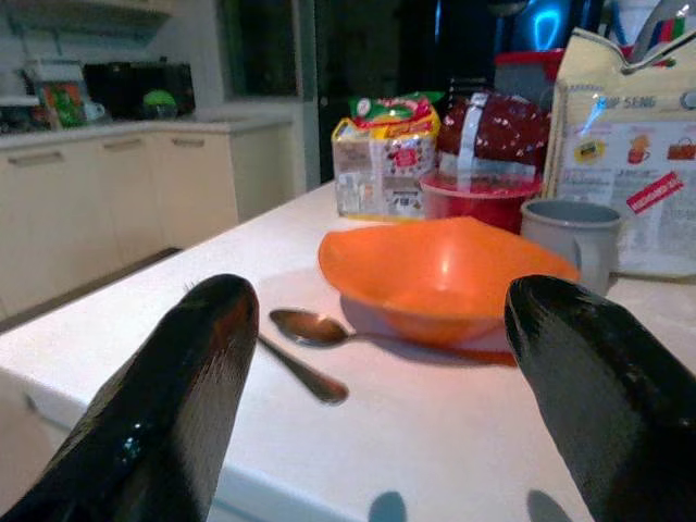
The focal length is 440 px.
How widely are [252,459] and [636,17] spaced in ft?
2.188

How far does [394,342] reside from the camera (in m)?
0.334

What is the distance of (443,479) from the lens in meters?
0.220

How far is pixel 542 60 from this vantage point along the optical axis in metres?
0.535

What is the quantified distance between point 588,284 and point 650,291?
9.1 cm

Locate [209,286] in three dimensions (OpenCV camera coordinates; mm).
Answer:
(-27, 7, 87)

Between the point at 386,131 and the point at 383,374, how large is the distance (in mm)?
389

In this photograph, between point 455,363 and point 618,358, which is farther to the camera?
point 455,363

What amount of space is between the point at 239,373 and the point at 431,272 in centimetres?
33.3

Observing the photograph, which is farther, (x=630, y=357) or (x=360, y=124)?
(x=360, y=124)

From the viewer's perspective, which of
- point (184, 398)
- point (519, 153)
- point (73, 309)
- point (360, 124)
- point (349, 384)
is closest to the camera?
point (184, 398)

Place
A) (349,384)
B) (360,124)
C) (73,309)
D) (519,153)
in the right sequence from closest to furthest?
1. (349,384)
2. (73,309)
3. (519,153)
4. (360,124)

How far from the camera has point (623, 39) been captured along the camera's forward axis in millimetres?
571

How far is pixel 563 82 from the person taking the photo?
41.4 cm

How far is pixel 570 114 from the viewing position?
41.0 cm

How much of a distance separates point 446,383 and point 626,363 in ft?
0.776

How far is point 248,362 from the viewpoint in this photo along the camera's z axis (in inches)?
3.85

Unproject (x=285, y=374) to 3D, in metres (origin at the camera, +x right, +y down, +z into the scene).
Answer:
(-0.042, 0.083, 0.298)

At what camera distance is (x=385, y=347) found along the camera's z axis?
0.328m

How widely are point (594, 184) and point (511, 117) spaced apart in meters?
0.144

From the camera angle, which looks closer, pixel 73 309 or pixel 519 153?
pixel 73 309

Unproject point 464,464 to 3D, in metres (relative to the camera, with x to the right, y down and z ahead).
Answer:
(0.062, 0.111, 0.227)

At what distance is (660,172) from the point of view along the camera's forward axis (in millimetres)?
389
